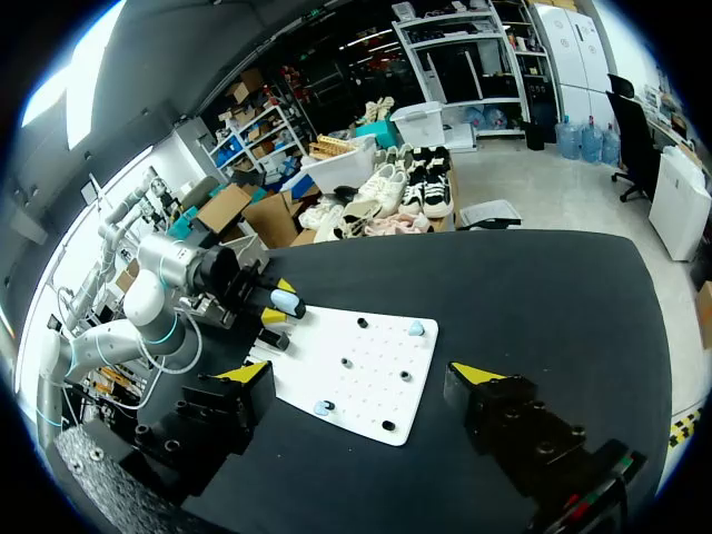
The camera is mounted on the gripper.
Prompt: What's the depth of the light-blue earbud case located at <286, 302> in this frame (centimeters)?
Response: approximately 34.6 centimeters

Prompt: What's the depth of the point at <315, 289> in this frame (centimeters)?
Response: approximately 42.6 centimeters

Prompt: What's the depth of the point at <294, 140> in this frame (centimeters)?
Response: approximately 303.7 centimeters

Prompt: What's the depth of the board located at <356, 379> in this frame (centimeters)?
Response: approximately 26.8 centimeters

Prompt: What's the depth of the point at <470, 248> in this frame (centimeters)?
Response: approximately 34.4 centimeters

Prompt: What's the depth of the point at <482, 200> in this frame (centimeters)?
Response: approximately 159.1 centimeters

